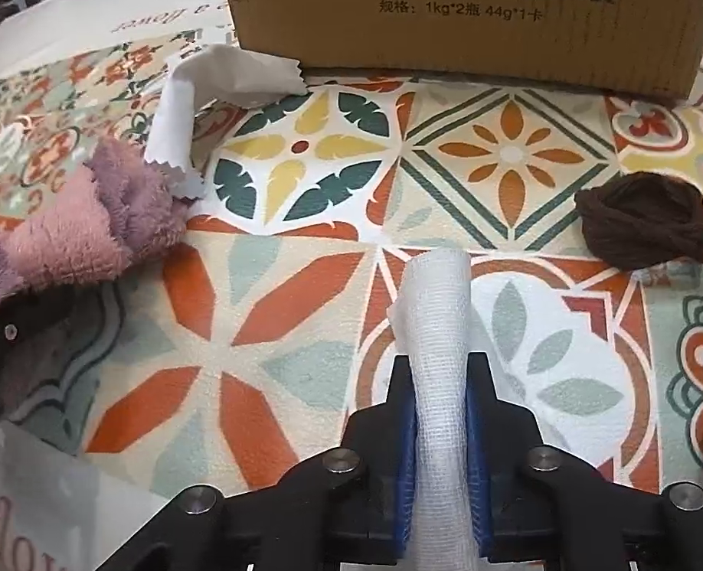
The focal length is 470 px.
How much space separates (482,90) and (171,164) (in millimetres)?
144

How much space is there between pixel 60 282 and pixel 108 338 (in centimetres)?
2.9

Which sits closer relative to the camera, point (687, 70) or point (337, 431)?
point (337, 431)

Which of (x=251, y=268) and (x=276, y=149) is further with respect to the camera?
(x=276, y=149)

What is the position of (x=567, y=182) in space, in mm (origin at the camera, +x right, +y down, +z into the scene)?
(82, -39, 164)

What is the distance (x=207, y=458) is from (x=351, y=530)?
0.245 feet

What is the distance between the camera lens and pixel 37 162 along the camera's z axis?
0.25 meters

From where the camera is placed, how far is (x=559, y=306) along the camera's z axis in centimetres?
13.7

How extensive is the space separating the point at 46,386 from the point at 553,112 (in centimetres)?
24.5

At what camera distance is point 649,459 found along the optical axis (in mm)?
105

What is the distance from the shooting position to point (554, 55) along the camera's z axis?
0.584 ft

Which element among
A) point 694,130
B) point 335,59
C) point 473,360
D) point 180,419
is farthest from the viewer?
point 335,59

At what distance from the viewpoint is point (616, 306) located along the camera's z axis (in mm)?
132

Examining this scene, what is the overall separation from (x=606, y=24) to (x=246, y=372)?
195 mm

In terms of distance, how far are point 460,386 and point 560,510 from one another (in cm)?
4.5

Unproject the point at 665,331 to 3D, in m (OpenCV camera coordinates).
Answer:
(0.096, 0.016, 0.123)

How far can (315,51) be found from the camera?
217 millimetres

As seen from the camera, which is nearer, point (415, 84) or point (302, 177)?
point (302, 177)

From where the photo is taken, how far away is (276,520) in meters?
0.07

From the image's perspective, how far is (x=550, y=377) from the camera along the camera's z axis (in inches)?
4.92

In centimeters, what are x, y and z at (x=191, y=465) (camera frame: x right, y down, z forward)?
(-5.0, 5.5, 13.2)

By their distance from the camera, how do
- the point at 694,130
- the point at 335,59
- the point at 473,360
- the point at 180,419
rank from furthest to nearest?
the point at 335,59 > the point at 694,130 > the point at 180,419 > the point at 473,360

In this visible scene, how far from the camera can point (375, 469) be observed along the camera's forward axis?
85 millimetres
